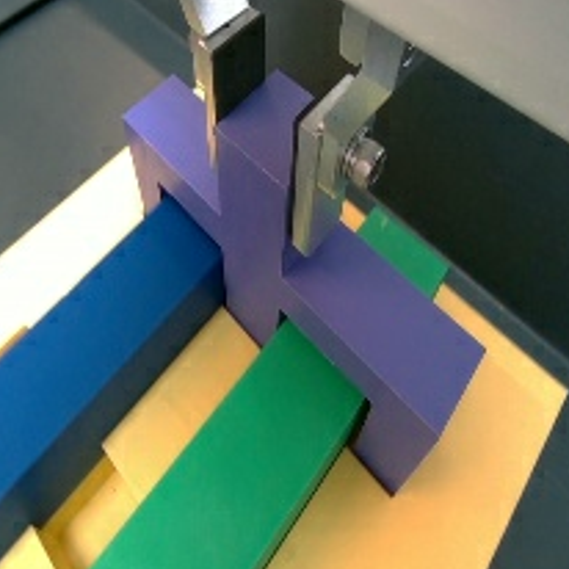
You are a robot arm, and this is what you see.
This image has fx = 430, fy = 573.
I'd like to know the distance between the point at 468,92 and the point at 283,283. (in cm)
14.5 centimetres
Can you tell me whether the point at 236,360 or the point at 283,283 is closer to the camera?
the point at 283,283
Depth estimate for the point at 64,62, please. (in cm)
35.6 centimetres
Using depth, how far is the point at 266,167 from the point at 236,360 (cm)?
8.1 centimetres
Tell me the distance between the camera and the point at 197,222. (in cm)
18.6 centimetres
